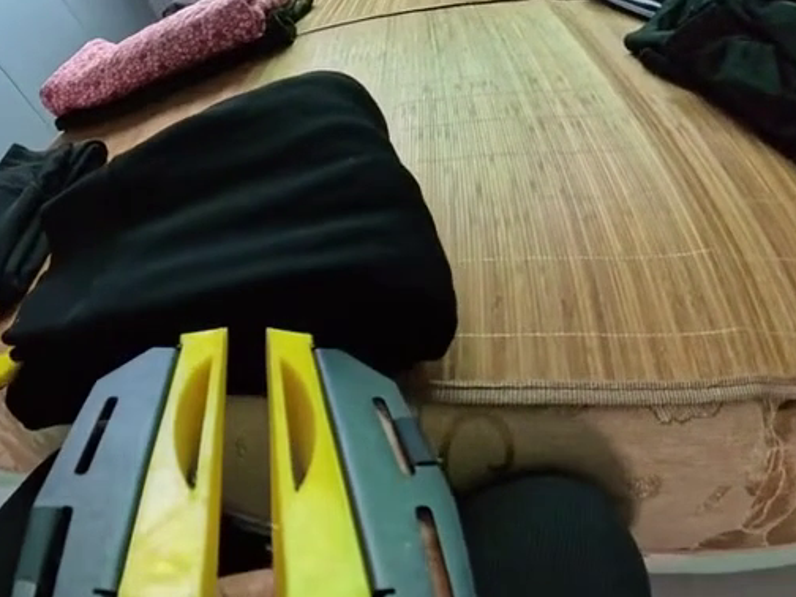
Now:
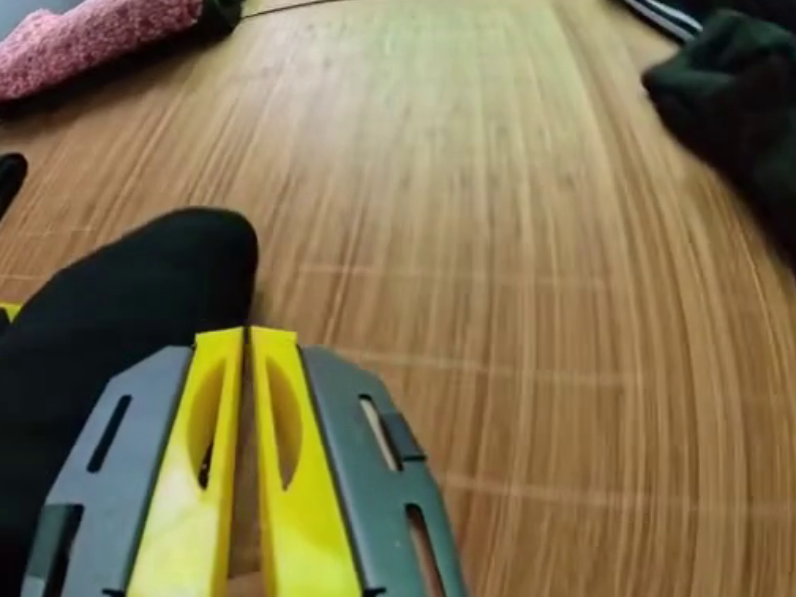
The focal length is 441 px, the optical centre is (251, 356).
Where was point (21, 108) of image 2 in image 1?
[89, 116]
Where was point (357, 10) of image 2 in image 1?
[395, 24]
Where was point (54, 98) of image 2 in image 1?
[123, 106]
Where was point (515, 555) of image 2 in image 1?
[631, 296]
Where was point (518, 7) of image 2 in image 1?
[525, 11]
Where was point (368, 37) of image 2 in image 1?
[412, 39]
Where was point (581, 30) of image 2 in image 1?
[579, 23]
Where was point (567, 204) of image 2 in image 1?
[590, 116]
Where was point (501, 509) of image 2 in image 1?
[608, 271]
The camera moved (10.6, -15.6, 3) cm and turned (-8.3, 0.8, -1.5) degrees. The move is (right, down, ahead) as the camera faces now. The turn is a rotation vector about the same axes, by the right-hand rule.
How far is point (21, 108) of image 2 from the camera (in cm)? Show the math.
Same point in image 1: (89, 116)
Lens distortion: too large to triangulate
Depth by eye ~ 73.2 cm
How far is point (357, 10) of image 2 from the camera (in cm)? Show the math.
Same point in image 1: (395, 24)
Lens distortion: too large to triangulate
Depth by eye ~ 46.4 cm
